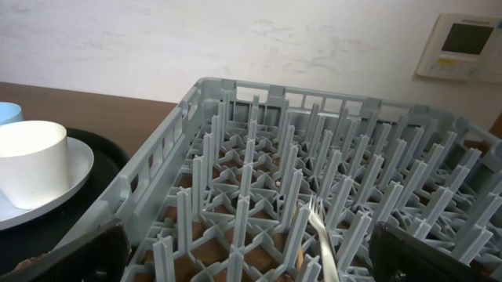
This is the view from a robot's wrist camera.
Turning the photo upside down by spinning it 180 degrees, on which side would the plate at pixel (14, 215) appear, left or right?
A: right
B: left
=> A
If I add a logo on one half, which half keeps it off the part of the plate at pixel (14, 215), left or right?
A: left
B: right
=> B
